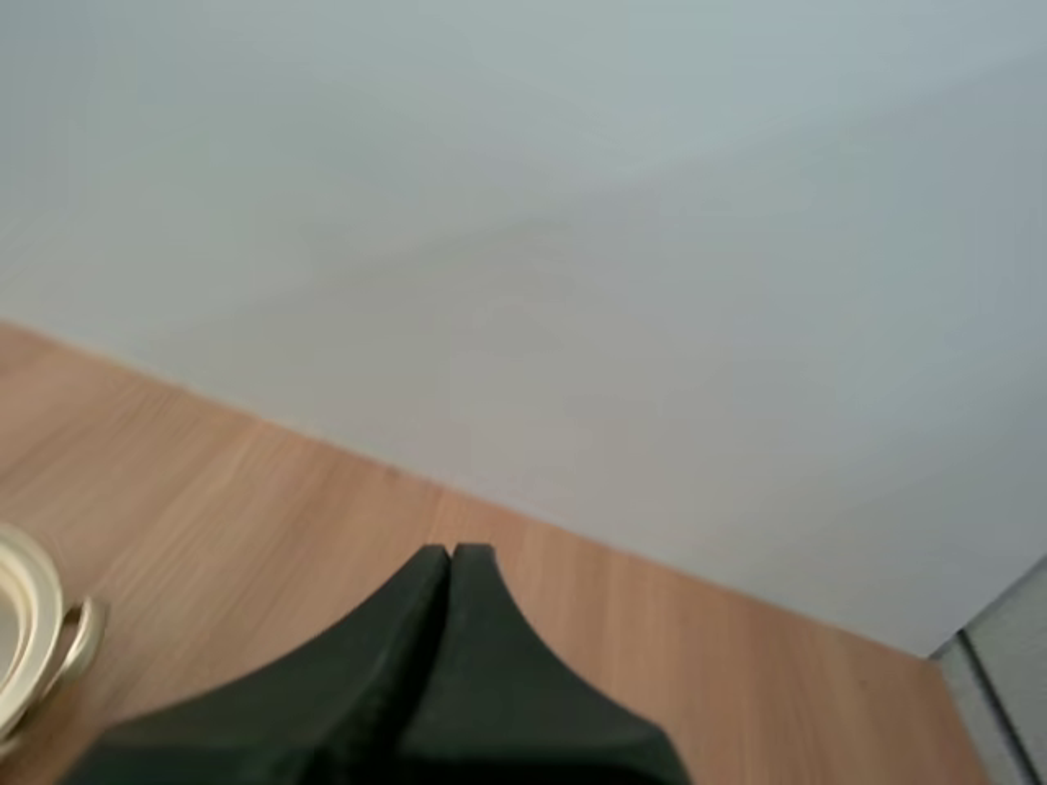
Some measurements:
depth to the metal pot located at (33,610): 0.32 metres
